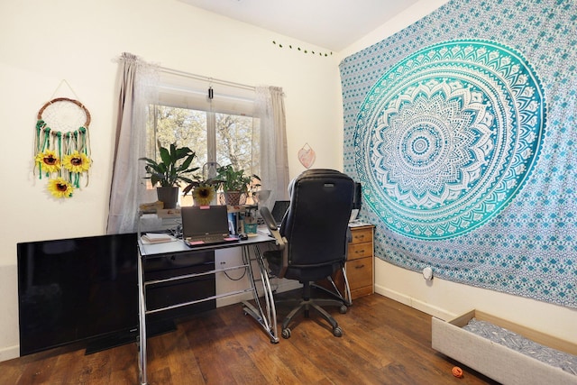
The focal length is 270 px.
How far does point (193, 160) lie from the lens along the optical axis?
2551 mm

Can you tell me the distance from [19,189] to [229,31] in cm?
224

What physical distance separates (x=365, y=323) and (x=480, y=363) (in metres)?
0.87

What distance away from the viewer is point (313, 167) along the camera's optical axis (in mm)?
3275

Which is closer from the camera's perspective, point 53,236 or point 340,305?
point 53,236

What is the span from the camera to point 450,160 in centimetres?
227

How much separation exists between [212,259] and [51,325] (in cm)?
118

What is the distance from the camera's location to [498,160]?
198 centimetres

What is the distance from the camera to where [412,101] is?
2535 millimetres

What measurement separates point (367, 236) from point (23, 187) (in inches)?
116

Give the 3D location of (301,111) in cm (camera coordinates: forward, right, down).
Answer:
(318, 16, -97)

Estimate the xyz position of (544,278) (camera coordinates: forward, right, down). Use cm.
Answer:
(177, 170, 57)

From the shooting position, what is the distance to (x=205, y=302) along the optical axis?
99.6 inches

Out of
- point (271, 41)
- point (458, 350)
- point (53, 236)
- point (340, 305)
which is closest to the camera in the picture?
point (458, 350)

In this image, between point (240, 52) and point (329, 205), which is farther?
point (240, 52)

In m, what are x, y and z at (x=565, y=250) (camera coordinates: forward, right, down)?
(1.68, 1.75, 0.36)

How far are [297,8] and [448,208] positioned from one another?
234 cm

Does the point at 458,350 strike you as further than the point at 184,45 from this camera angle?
No

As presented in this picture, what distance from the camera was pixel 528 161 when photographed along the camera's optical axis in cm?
183

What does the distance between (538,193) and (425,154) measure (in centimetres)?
86

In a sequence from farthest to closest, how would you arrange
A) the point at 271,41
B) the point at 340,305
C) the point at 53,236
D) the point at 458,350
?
the point at 271,41
the point at 340,305
the point at 53,236
the point at 458,350

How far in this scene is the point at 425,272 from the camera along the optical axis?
95.6 inches

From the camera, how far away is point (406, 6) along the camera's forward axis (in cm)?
259
